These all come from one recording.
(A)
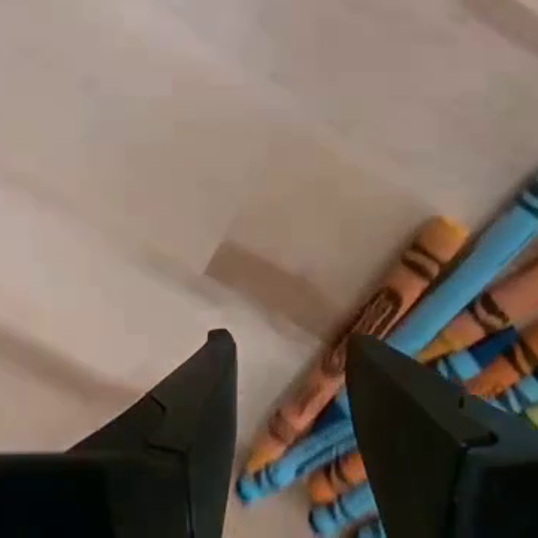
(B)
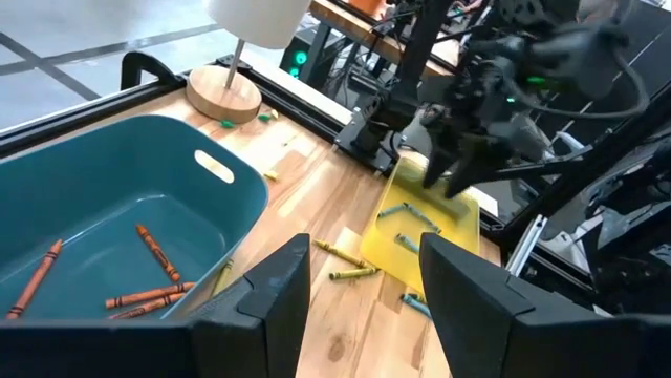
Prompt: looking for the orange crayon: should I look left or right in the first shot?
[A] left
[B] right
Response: B

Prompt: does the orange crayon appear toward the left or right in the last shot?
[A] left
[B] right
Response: A

